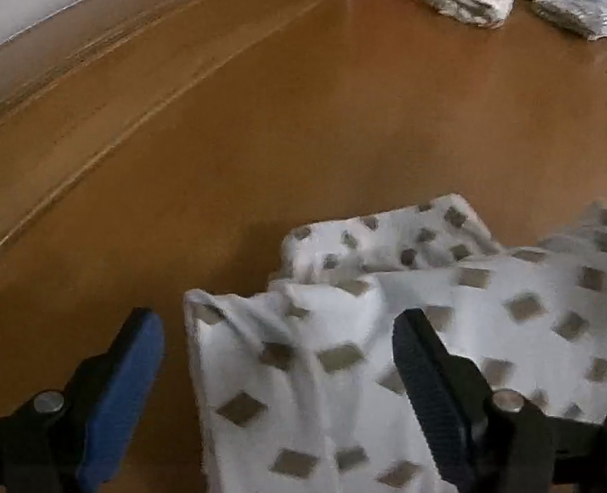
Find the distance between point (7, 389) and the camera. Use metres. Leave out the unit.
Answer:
0.214
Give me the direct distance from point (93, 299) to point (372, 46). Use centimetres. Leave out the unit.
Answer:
43.8
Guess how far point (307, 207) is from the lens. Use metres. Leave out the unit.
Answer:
0.327
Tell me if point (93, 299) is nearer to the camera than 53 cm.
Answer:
yes
